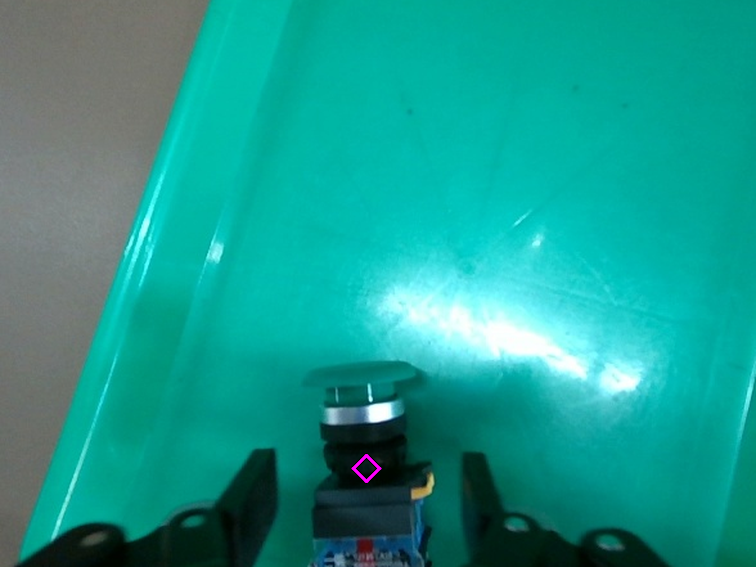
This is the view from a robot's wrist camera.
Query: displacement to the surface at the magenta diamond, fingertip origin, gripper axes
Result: Left by 0.001 m; up by 0.005 m; back by 0.004 m.
